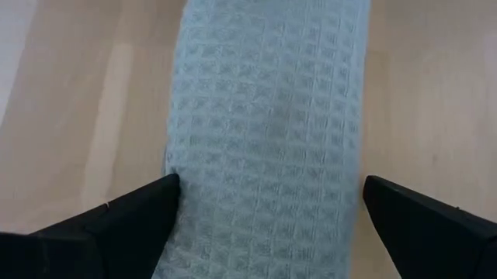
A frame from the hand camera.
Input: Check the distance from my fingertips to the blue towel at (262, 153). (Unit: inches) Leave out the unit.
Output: 0.7
